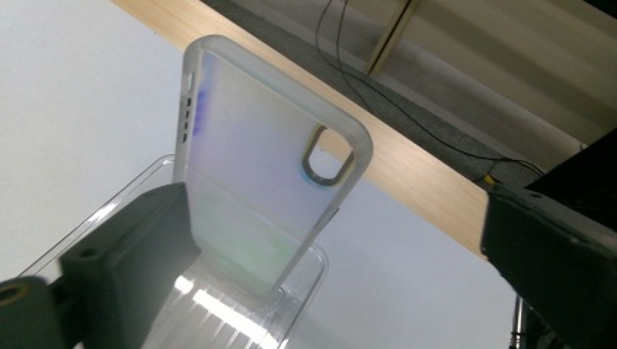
please estimate depth for the tray at column 306, row 290
(A) 8.5 inches
(B) 1.8 inches
(C) 18.2 inches
(D) 3.9 inches
-> (A)
camera to the case at column 262, row 181 distance pls
(A) 5.5 inches
(B) 3.0 inches
-> (A)
what is distance between pixel column 198, row 141 and the tray at column 306, row 290
(A) 23.2 inches
(B) 5.1 inches
(C) 10.9 inches
(D) 2.4 inches
-> (B)
Distance of pixel column 198, row 141 from the lens?
(A) 10.8 inches
(B) 2.8 inches
(C) 5.5 inches
-> (C)
Tell me the distance between pixel column 520, row 179 and the case at column 262, row 181.
(A) 67.0 inches
(B) 17.0 inches
(C) 8.6 inches
(D) 33.7 inches
-> (A)
camera to pixel column 415, row 191 distance pls
(A) 51.3 inches
(B) 25.5 inches
(C) 12.7 inches
-> (C)
